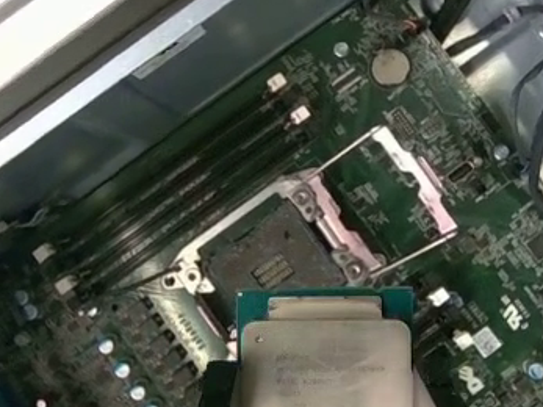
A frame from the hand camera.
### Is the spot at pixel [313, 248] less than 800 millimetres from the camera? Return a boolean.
true

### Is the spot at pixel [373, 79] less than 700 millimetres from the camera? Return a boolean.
true

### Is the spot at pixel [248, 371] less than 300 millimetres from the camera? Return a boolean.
true

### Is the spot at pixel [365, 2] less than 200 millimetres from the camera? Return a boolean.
false

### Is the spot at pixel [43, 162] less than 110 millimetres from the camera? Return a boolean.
false

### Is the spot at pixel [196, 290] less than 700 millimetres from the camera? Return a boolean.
true

